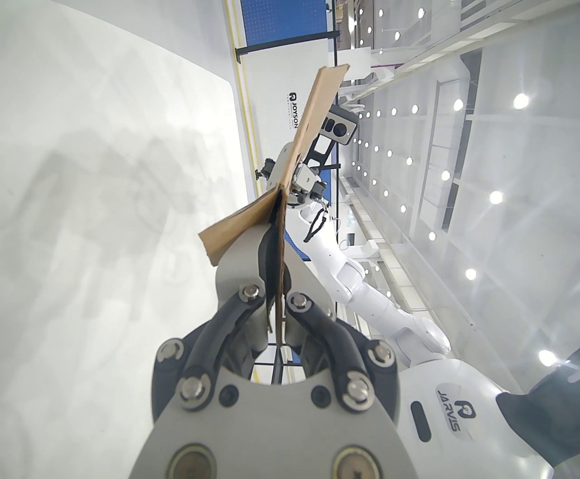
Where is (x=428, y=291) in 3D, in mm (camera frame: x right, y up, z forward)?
(3380, -1074, 4719)

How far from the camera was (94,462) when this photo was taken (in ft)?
0.559

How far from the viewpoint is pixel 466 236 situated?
12.393 ft

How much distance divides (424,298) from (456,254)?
1349 mm

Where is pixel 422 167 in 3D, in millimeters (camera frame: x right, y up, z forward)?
(3162, 1658, 4612)

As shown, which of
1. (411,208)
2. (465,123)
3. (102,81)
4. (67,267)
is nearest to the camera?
(67,267)

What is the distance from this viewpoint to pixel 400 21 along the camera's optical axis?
160.71 inches

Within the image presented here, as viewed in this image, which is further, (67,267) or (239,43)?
(239,43)

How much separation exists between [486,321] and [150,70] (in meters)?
5.085

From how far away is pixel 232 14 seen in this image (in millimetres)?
2255

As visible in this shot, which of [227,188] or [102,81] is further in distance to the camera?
[227,188]

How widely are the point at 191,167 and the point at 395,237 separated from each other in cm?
648.3

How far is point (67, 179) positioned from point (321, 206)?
335 mm

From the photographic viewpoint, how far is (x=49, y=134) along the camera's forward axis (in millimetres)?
153

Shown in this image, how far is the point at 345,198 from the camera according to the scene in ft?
21.101

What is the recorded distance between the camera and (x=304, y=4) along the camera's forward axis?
7.033 feet

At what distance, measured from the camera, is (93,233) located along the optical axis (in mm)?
193

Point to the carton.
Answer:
(313, 113)
